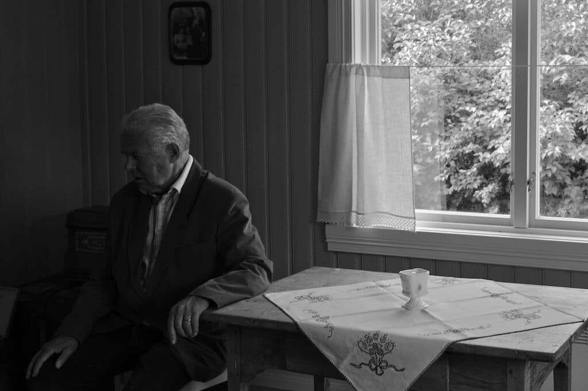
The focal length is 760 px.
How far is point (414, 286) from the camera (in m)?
2.119
